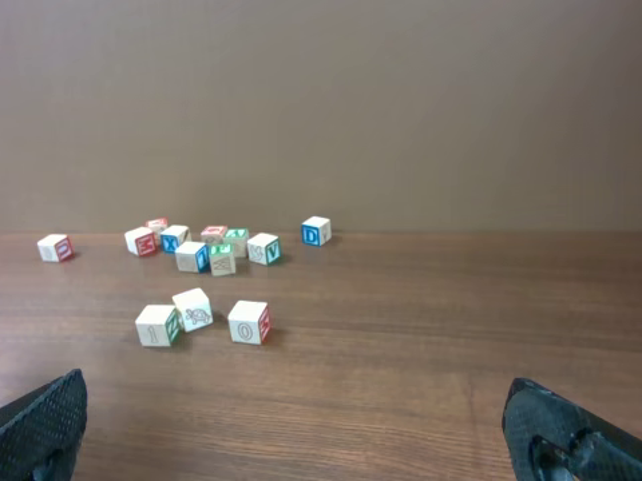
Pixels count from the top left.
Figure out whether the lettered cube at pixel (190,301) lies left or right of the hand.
left
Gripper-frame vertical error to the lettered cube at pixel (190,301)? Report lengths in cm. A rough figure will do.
down by 17 cm
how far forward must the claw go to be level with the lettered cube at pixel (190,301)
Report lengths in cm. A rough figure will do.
30 cm
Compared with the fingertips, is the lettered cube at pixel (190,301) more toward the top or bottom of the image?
top
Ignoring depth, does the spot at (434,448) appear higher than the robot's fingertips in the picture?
no
